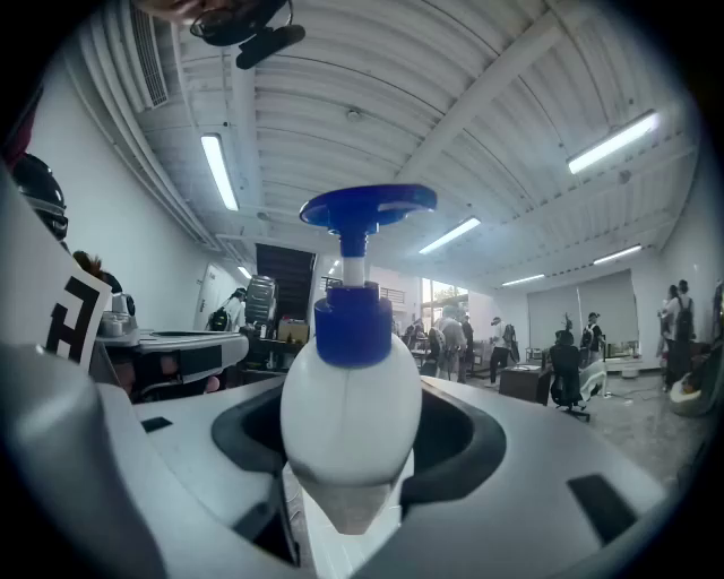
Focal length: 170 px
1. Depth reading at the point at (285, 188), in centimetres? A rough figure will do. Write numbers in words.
Two hundred centimetres.
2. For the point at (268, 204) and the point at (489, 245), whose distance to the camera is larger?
The point at (489, 245).
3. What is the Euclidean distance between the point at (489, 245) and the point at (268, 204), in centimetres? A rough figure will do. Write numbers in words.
Four hundred one centimetres.
